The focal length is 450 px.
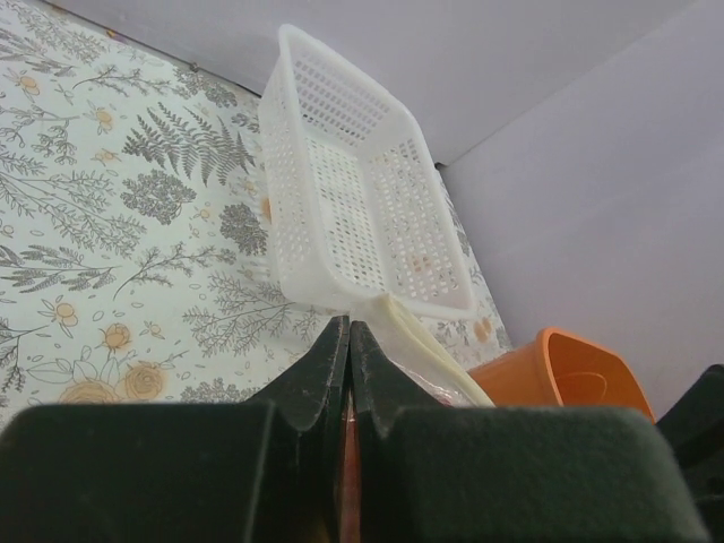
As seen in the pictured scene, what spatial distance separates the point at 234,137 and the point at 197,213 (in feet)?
0.443

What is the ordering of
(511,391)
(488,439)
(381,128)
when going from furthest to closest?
(381,128) → (511,391) → (488,439)

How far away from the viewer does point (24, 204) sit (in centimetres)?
31.8

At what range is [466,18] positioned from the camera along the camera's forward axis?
610 millimetres

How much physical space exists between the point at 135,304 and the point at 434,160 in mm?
752

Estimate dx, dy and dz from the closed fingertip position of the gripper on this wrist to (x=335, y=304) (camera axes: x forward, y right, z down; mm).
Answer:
(318, -17, 13)

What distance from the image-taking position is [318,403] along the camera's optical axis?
0.256 feet

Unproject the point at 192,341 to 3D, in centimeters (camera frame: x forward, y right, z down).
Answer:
(36.9, -13.4, 5.4)

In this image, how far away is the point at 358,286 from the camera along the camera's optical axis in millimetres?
383

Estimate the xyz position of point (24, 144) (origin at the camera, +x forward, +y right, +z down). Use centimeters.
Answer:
(33.7, -25.3, -10.1)

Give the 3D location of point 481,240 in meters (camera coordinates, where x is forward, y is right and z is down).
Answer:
(0.933, 0.270, -0.074)

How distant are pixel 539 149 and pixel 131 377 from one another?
0.823 metres

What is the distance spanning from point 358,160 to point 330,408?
2.116 feet

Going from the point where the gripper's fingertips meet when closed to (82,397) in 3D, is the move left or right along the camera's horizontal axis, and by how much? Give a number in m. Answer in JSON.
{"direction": "left", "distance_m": 0.179}

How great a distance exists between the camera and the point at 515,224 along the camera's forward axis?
0.888 m

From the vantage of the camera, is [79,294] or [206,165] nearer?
[79,294]

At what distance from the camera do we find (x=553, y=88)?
0.838m

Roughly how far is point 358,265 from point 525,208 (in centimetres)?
46.7

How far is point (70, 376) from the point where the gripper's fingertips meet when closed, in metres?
0.241

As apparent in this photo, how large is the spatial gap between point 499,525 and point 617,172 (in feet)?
2.952

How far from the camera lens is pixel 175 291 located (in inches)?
14.83

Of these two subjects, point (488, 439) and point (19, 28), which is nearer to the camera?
point (488, 439)

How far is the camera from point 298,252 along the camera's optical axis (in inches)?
16.52

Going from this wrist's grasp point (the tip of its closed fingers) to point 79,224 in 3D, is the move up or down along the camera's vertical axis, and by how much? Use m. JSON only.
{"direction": "up", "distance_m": 0.058}

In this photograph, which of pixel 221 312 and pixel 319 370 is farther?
pixel 221 312

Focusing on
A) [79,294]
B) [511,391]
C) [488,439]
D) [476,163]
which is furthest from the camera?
[476,163]

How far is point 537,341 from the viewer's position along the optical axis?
0.483 m
